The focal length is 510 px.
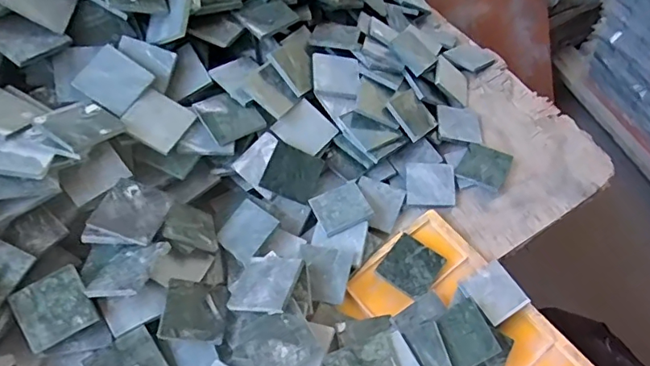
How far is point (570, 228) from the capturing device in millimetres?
944

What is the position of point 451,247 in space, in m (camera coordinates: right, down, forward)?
(0.119, 0.061, 0.458)

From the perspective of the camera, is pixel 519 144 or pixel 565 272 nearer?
pixel 519 144

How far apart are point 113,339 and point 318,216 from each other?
7.64 inches

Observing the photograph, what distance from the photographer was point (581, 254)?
938mm

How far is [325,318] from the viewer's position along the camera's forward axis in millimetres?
425

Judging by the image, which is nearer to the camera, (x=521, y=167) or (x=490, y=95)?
(x=521, y=167)

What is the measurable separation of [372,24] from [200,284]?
1.122ft

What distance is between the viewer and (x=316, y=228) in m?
0.48

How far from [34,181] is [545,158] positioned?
1.531 feet

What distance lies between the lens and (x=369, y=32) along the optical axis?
580 millimetres

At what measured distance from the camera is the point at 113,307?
0.44 m

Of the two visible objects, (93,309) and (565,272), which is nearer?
(93,309)

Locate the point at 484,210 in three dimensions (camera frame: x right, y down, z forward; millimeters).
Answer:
(161, 27, 489)

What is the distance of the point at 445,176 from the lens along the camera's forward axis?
19.86 inches

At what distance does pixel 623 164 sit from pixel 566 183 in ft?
2.43

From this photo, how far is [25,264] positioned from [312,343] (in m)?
0.24

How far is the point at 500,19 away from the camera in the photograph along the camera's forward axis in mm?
1028

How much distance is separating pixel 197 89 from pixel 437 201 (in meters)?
0.26

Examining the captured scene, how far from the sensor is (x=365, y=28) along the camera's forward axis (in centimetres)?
58.5

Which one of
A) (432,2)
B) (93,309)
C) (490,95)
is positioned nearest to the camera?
(93,309)

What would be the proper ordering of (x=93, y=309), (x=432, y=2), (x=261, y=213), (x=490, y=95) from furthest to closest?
(x=432, y=2) > (x=490, y=95) > (x=261, y=213) > (x=93, y=309)

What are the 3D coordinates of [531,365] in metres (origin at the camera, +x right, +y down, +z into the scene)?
(0.172, 0.153, 0.394)
